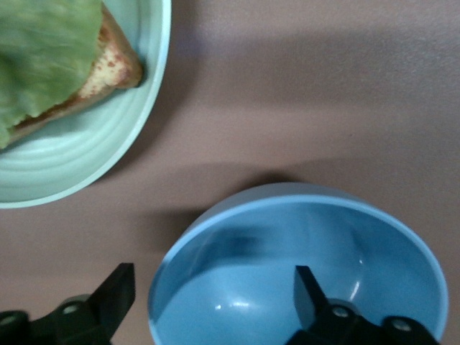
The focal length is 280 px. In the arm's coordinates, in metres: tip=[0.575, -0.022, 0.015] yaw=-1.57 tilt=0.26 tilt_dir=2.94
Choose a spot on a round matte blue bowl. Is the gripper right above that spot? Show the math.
Round matte blue bowl: at (224, 289)
Where the gripper would land: (217, 266)
Gap right in the image ≈ 0.005 m
Gap up in the image ≈ -0.015 m
Image right, in the arm's axes = (cos(yaw), sin(yaw)) = (cos(-1.57), sin(-1.57)) = (0.001, -1.000)
Image up, in the arm's axes = (-sin(yaw), cos(yaw)) = (1.000, 0.001)
Move = gap right · image right + gap up · image up = 0.005 · (0.001, -1.000) + (-0.015) · (1.000, 0.001) = (-0.015, -0.005) m
New position = tip + move = (0.575, -0.022) + (-0.015, -0.005) = (0.560, -0.027) m
Distance to move = √((-0.015)² + (-0.005)²) = 0.016 m
Lined up (within 0.02 m)? 0.016 < 0.02, so yes
